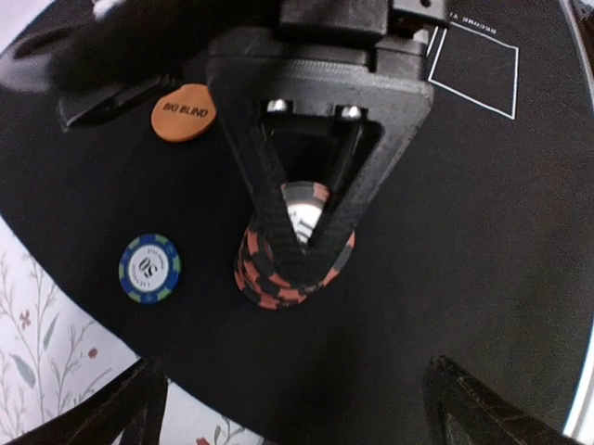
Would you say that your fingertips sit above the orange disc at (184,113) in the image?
no
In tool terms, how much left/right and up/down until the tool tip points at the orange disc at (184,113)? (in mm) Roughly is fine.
left by 75 and up by 66
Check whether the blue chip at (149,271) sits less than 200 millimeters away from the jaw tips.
yes
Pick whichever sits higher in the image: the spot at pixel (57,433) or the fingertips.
the fingertips
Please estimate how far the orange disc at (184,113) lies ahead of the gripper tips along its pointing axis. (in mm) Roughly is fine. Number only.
144
